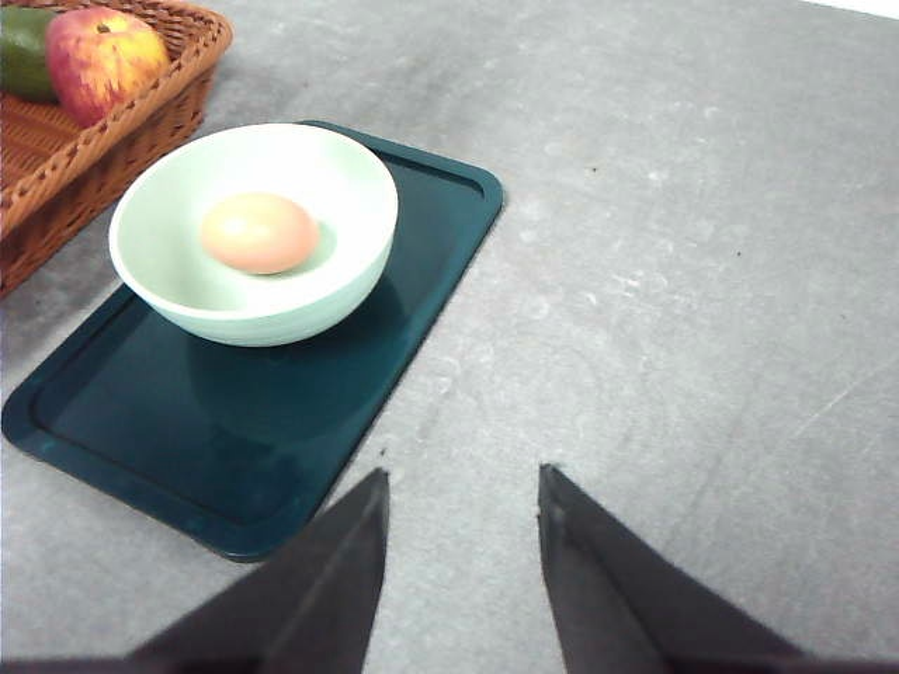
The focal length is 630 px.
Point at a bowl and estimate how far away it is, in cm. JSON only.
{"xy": [316, 167], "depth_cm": 34.7}
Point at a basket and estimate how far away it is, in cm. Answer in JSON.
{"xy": [66, 169], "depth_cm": 31.9}
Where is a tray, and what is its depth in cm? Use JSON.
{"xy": [222, 441], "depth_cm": 29.7}
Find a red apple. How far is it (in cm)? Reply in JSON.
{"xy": [104, 52], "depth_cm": 36.6}
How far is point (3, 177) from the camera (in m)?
0.39
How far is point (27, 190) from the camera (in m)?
0.30
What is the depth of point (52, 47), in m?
0.37
